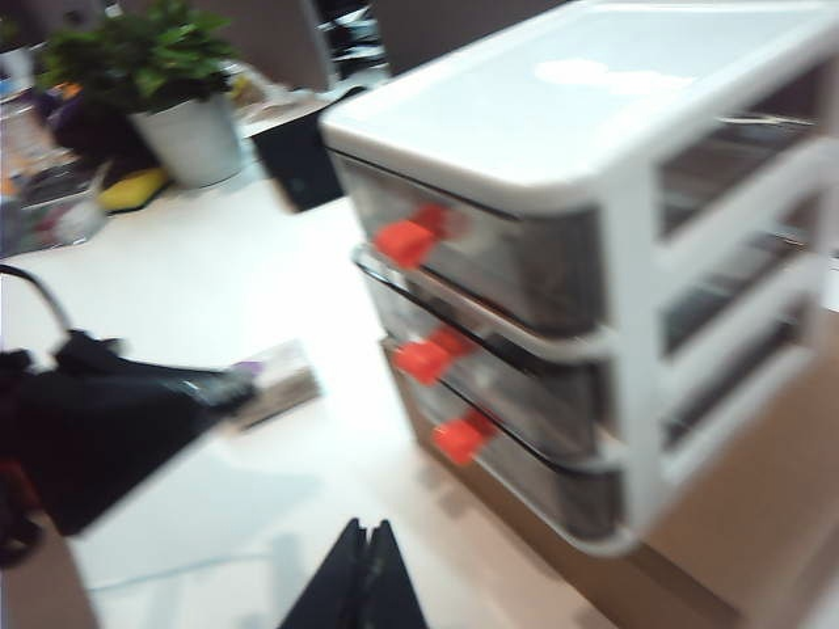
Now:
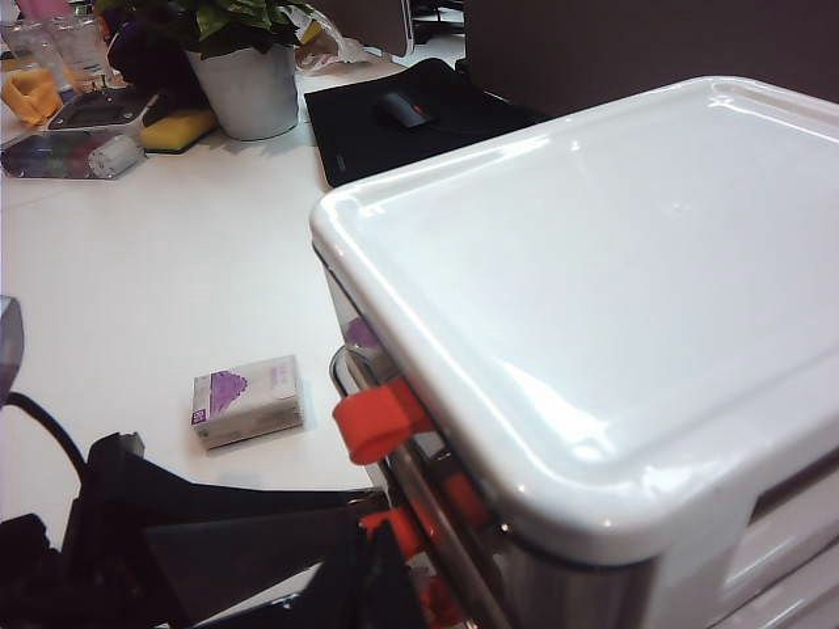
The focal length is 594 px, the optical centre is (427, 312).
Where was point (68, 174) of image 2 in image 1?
[40, 246]
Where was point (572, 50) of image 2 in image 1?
hidden
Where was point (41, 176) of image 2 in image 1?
[15, 252]
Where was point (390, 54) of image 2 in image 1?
[315, 93]
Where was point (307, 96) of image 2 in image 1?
[251, 138]
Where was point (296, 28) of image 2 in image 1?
[229, 76]
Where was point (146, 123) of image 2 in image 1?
[104, 188]
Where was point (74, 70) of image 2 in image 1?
[20, 156]
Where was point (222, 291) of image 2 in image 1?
[215, 309]
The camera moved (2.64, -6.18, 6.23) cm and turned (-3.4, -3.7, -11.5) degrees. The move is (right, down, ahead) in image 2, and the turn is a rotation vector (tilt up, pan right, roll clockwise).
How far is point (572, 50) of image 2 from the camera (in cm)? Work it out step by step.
Same point in image 1: hidden, so can't triangulate
Estimated depth ≈ 71.2 cm
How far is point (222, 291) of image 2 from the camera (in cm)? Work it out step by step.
Same point in image 1: (215, 309)
Lens distortion: small
Without the rotation = (215, 309) rotated by (3.4, 3.7, 11.5) degrees = (265, 237)
Disparity in y = 237 - 291 = -54 px
Pixels from centre = 237 - 312 = -75 px
Depth = (focal length · move down - pixels from centre · move ahead) / disparity = (594 · (-6.18) - (-75) · 6.23) / (-54) = (-3670.92 - (-467.25)) / (-54) = -3203.67 / (-54) = 59.3 cm
